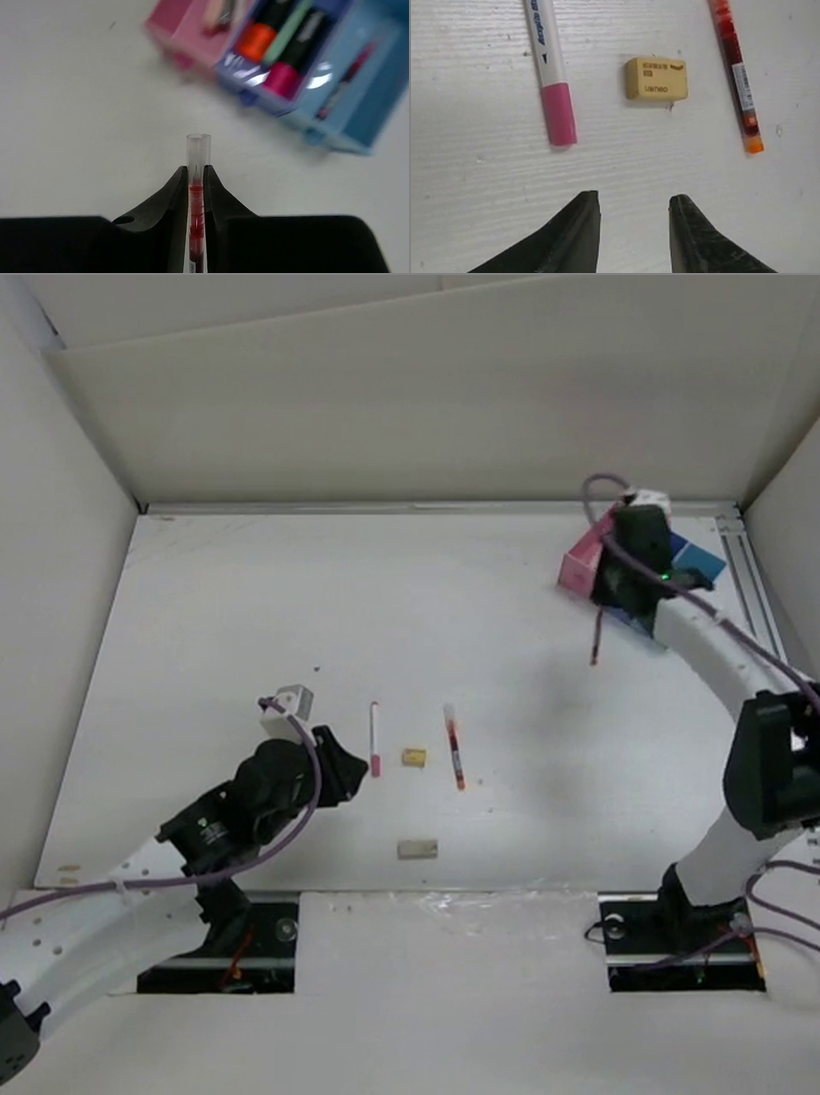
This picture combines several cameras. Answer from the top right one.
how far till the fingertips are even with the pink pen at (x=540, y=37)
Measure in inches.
4.1in more.
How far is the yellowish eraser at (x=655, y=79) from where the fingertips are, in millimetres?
Approximately 119mm.
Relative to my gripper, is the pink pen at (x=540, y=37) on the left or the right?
Hmm, left.
